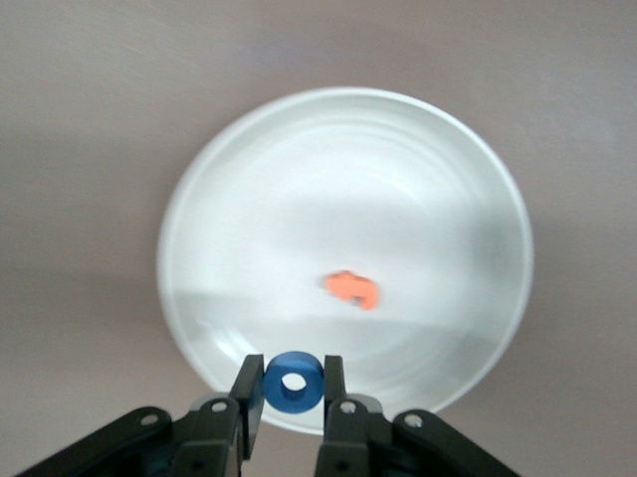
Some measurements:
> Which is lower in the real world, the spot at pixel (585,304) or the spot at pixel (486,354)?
The spot at pixel (585,304)
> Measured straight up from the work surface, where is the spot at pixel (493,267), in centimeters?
1.5 cm
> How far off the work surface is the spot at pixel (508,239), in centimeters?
1.9 cm
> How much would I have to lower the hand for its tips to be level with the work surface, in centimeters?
7.6 cm
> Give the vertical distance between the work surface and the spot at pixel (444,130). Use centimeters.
1.8 cm
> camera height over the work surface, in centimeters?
21.9 cm
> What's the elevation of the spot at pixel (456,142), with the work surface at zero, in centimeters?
1.8 cm
